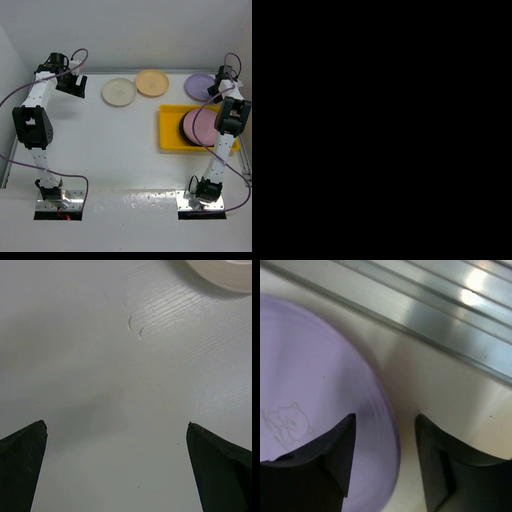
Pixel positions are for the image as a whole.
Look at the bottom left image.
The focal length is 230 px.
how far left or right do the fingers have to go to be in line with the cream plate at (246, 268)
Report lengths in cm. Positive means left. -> -13.3
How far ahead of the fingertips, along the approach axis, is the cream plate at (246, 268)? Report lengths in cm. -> 18.1
